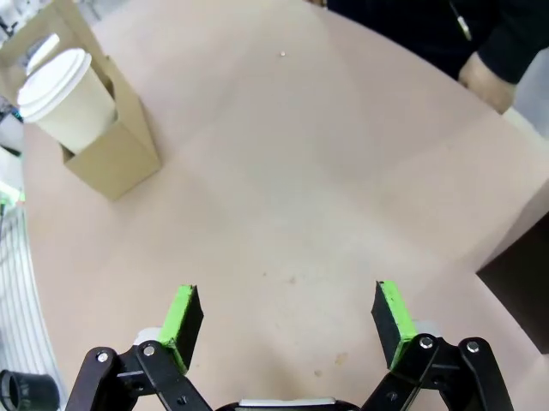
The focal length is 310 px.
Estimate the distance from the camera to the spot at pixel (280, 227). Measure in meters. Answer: About 0.294m.
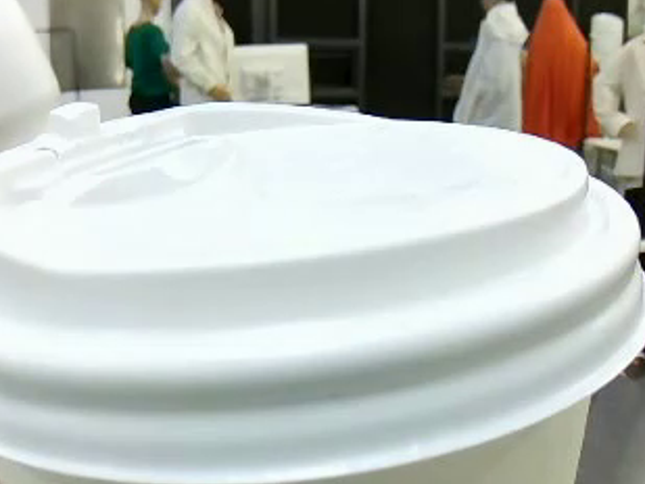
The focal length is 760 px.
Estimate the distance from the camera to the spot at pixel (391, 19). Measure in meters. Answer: About 6.449m.
